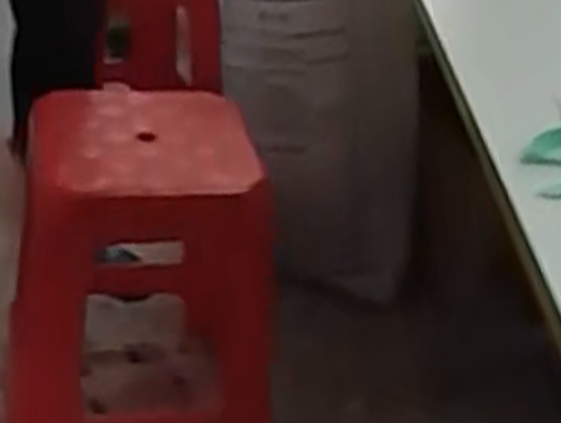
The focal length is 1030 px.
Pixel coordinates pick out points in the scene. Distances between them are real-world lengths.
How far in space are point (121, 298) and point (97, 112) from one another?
0.415 m

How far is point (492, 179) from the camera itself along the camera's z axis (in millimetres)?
683

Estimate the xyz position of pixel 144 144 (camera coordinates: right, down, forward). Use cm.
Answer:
(-17.2, -8.4, 129.7)

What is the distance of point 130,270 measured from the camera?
1629mm

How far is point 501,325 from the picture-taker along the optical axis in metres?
1.724

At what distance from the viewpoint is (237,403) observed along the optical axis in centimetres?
135.9

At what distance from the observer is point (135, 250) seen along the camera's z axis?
159.8 centimetres

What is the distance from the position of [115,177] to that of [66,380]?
0.443 meters

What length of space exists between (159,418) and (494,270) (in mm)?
675

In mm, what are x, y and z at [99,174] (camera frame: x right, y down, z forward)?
(-215, -44, 1215)

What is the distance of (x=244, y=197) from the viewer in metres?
1.291

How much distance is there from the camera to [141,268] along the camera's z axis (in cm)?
161.3

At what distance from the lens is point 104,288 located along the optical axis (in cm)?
166.9

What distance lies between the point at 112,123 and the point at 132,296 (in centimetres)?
41.8

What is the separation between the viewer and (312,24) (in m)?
1.741

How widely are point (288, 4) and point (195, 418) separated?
0.702 m

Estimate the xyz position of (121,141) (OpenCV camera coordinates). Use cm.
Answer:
(-21.1, -9.3, 136.0)

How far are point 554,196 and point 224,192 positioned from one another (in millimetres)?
681
